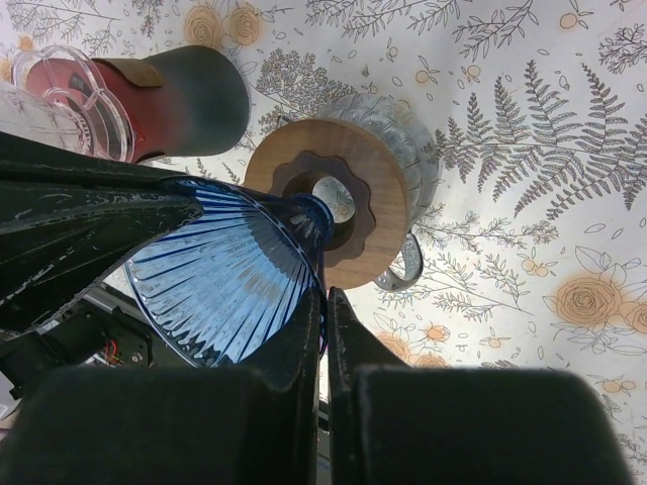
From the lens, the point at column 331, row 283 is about 238 mm away.
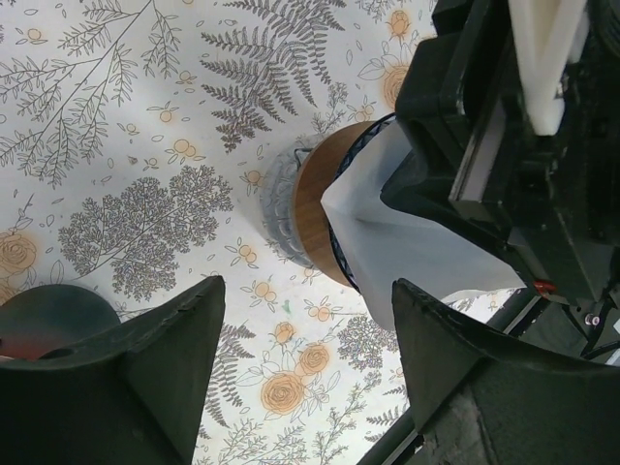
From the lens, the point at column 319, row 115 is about 315 mm away.
